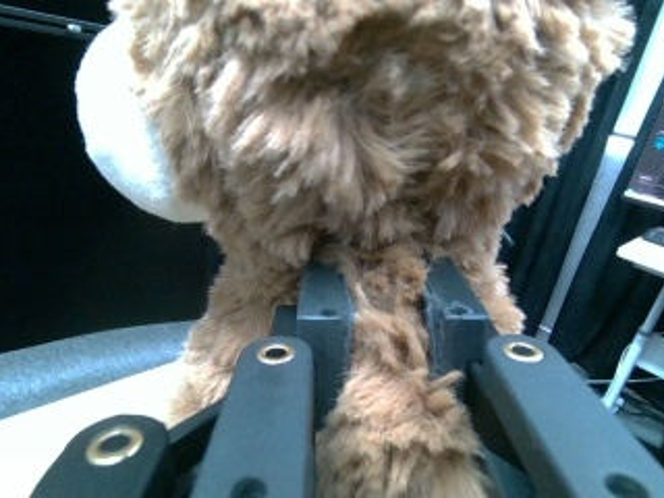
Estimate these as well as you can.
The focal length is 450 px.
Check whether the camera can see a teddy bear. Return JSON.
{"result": true}
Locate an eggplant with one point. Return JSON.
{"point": null}
